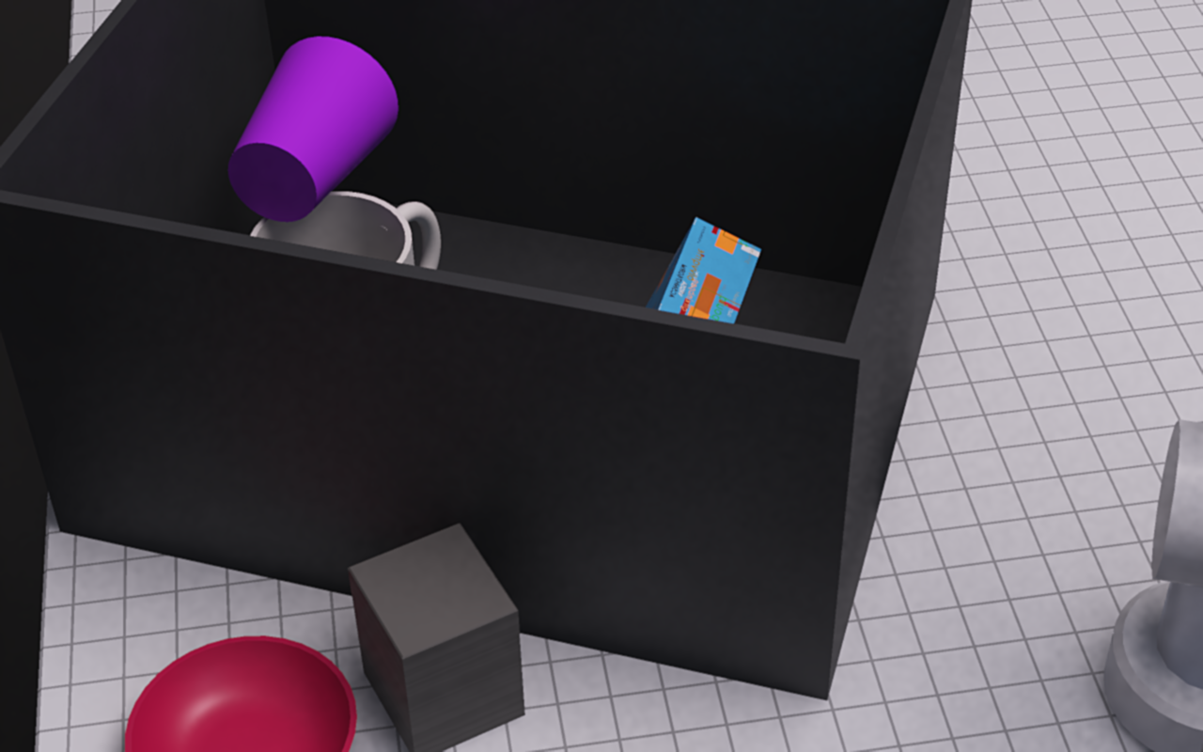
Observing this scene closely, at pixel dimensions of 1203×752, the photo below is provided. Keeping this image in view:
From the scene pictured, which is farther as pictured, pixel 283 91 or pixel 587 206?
pixel 587 206

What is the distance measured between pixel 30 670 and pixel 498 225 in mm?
896

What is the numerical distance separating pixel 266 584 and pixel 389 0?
333 mm

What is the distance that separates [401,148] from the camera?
1.208m

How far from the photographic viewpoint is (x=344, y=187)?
1.243m

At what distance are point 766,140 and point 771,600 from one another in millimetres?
303

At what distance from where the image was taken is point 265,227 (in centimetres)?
107.6

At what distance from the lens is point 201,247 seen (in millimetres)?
883

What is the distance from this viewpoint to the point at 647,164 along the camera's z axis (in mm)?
1164

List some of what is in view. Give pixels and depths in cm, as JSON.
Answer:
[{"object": "cup", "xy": [311, 128], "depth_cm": 104.9}]

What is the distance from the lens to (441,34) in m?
1.143

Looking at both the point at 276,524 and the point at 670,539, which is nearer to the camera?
the point at 670,539

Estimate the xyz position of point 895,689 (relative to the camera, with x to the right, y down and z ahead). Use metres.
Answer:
(0.139, 0.148, 0.974)

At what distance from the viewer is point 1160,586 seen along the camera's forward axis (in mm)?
972

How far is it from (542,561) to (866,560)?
0.176 m

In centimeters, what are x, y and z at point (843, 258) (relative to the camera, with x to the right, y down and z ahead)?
(13.7, -6.7, 116.9)

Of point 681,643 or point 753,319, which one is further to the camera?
point 753,319

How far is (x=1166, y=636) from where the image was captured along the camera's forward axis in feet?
3.057
